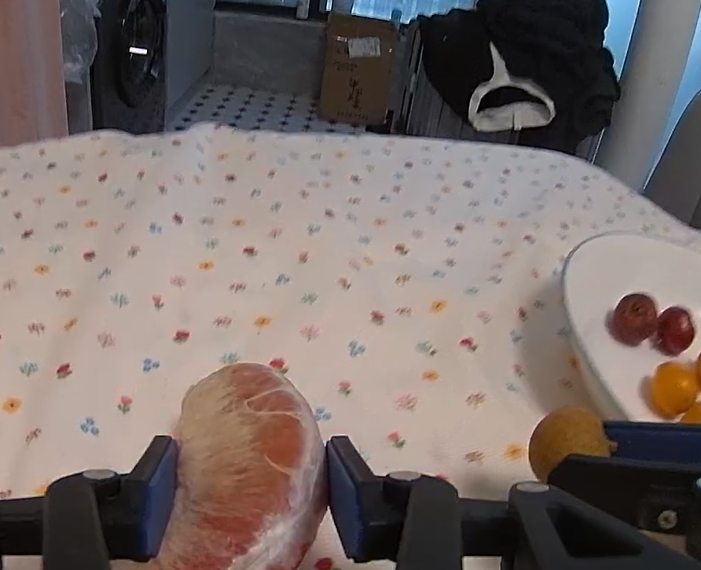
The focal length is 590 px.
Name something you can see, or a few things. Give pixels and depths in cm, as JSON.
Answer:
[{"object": "flowered tablecloth", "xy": [119, 290], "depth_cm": 24.8}]

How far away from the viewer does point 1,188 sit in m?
0.318

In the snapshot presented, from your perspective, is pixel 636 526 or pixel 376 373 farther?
pixel 376 373

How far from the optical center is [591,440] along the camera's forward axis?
0.157 meters

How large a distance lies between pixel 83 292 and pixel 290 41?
99.07 inches

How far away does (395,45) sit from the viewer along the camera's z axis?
90.17 inches

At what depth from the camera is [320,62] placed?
8.268 ft

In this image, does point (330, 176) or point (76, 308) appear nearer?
point (76, 308)

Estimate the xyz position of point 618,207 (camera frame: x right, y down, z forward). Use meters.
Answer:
(0.227, -0.065, 0.452)

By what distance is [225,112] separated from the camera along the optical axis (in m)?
2.345

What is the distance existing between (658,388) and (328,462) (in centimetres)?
19.5

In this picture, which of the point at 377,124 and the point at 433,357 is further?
the point at 377,124

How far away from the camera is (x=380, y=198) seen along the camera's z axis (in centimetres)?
37.8

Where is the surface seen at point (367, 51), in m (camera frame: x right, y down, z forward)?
(0.093, -0.952, 2.272)

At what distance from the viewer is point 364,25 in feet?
7.571

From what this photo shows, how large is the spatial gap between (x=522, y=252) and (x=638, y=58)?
106.7cm

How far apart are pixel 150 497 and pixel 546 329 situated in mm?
239

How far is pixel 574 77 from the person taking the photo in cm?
106.2
